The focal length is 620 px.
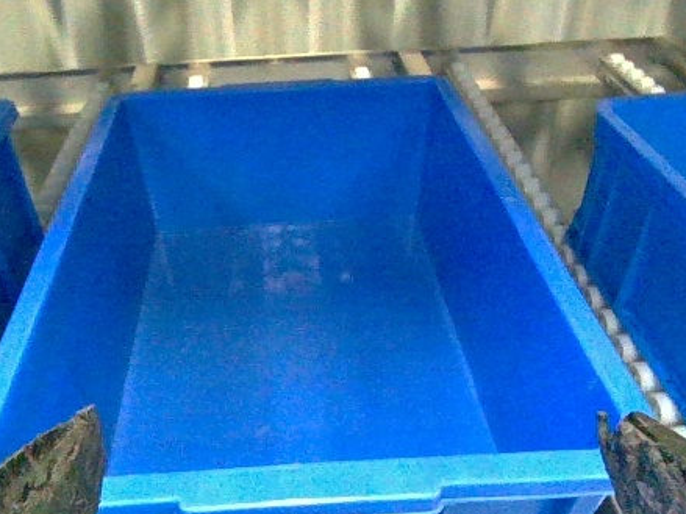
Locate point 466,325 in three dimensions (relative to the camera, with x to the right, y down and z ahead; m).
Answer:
(0.114, 0.064, 0.584)

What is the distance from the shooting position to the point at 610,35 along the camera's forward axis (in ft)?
4.206

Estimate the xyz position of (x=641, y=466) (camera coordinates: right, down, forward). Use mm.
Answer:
(43, 31, 91)

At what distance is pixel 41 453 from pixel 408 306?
22.81 inches

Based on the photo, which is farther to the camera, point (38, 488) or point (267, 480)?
point (267, 480)

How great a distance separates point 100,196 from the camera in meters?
0.547

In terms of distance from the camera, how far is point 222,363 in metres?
0.584

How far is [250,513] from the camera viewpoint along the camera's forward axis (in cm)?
28.2

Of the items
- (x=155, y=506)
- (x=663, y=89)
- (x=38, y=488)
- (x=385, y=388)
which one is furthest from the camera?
(x=663, y=89)

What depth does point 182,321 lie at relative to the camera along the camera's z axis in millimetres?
632

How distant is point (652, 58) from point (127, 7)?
996mm

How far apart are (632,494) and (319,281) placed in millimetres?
597

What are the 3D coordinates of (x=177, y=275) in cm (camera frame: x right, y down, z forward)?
(-18.8, 2.1, 69.4)

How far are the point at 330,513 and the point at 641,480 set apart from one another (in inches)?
8.61

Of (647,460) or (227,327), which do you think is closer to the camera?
(647,460)

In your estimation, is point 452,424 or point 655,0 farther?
point 655,0

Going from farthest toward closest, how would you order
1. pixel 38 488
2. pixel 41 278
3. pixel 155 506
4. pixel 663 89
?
pixel 663 89
pixel 41 278
pixel 155 506
pixel 38 488

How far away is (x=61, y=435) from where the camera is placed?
0.281 feet

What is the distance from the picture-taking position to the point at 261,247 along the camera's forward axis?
0.738 metres

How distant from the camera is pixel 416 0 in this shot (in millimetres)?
1218

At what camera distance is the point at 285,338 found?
614 mm

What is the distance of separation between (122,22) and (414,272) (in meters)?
0.838

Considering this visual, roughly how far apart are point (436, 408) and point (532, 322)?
0.492 feet
